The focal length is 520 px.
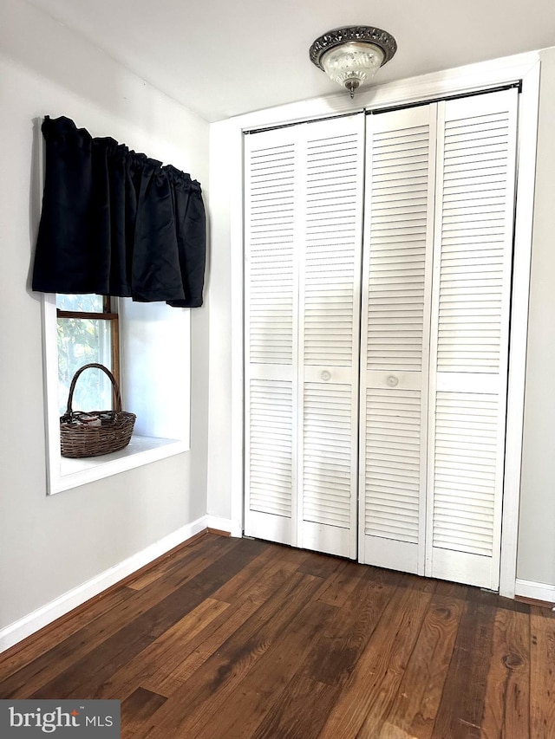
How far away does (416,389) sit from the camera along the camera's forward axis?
2439mm

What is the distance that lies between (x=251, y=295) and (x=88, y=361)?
3.09ft

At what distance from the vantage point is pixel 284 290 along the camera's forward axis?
272 cm

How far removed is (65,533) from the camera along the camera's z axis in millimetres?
2090

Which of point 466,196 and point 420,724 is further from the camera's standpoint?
point 466,196

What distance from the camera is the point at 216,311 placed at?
2.92m

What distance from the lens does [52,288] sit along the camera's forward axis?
1933 millimetres

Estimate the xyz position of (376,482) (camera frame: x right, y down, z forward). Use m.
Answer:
(0.49, 0.56, 2.56)

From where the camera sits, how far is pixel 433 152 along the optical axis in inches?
92.0

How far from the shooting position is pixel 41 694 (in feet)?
5.47

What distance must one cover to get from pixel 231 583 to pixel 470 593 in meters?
1.09

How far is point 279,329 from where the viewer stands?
2.76 m

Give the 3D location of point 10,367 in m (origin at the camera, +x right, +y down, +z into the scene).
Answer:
(-0.95, -0.01, 1.85)

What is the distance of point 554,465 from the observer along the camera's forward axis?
2.20 meters

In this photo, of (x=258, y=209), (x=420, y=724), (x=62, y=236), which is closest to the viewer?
(x=420, y=724)

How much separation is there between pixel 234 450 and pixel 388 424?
89cm

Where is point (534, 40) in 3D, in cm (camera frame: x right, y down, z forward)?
(101, -130, 204)

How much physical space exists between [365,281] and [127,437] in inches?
55.3

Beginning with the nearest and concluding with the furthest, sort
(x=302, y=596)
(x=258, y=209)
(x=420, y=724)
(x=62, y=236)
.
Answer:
(x=420, y=724) → (x=62, y=236) → (x=302, y=596) → (x=258, y=209)

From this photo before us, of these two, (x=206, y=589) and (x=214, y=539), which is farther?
(x=214, y=539)

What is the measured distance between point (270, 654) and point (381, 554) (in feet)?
2.84

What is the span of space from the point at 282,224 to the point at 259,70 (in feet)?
2.32

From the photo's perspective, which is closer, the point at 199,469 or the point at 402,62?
the point at 402,62
